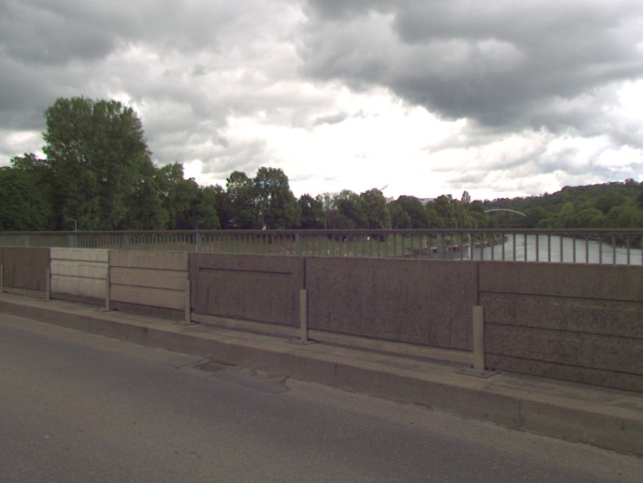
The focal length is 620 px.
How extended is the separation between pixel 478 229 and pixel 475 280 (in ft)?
5.86

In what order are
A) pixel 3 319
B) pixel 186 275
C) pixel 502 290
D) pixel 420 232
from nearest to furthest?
pixel 502 290, pixel 420 232, pixel 186 275, pixel 3 319

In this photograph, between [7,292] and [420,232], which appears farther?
[7,292]

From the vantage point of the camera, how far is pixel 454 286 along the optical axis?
17.3 ft

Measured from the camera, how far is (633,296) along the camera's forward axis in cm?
427

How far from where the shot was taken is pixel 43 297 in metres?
11.3

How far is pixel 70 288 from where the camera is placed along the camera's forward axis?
10418 millimetres

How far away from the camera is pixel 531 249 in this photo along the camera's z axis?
6.49m

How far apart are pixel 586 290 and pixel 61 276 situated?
8883 millimetres

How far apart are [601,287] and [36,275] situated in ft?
33.0

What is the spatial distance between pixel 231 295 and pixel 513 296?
3.63m

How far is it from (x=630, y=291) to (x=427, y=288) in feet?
5.69

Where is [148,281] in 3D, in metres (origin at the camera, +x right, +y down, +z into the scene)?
(-2.36, 0.53, 8.72)

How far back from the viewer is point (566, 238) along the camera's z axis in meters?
6.22

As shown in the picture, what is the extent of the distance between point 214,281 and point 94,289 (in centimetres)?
318

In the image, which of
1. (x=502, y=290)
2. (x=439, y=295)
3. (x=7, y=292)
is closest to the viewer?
(x=502, y=290)

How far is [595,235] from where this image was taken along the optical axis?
6048 millimetres

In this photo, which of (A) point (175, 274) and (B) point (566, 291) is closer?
(B) point (566, 291)

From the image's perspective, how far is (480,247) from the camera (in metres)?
6.71

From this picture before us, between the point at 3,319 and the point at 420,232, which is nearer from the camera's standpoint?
the point at 420,232

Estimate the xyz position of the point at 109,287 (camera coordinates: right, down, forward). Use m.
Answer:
(-3.16, 0.66, 9.53)

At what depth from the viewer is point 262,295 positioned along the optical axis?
7031 millimetres

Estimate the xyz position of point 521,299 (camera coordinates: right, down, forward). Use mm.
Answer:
(1597, 445, 4883)
